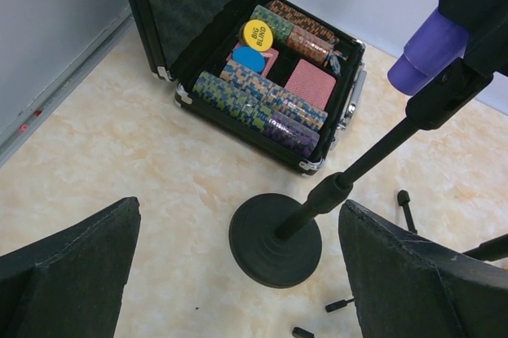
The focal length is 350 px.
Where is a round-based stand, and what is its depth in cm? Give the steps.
Pixel: (276, 261)
Edges: (242, 204), (306, 278)
Size in pixels = √((306 - 242)² + (278 - 204)²) = 98 px
True size ≈ 10.7 cm
Depth = focal length × true size / size in pixels = 350 × 10.7 / 98 = 38.2 cm
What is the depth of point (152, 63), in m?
0.419
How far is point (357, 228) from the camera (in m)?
0.124
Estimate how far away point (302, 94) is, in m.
0.514
